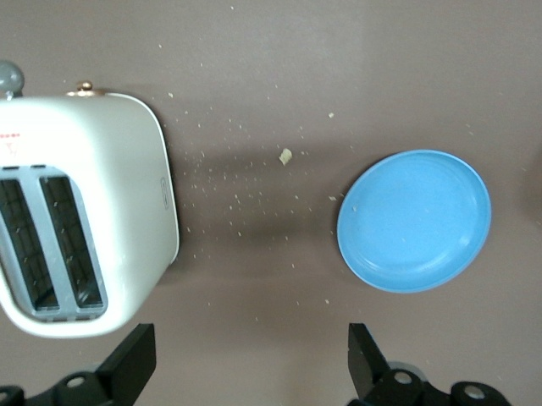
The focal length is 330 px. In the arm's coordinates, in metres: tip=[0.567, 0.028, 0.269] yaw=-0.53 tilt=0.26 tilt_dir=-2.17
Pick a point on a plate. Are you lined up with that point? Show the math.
Plate: at (412, 227)
Going straight down, the gripper lands at: (269, 180)
Offset right in the image ~ 0.195 m
Offset up in the image ~ -0.069 m
Image right, in the arm's axes = (cos(yaw), sin(yaw)) = (cos(-0.53), sin(-0.53)) = (0.863, -0.506)
Image up, in the arm's axes = (-sin(yaw), cos(yaw)) = (0.506, 0.863)
Move = offset right * image right + offset up * image up = 0.195 * (0.863, -0.506) + (-0.069) * (0.506, 0.863) = (0.133, -0.158) m
New position = tip + move = (0.567, 0.028) + (0.133, -0.158) = (0.700, -0.130) m
Distance to move = sqrt(0.133**2 + (-0.158)**2) = 0.207 m
Lined up (within 0.02 m)? 0.207 >= 0.02, so no
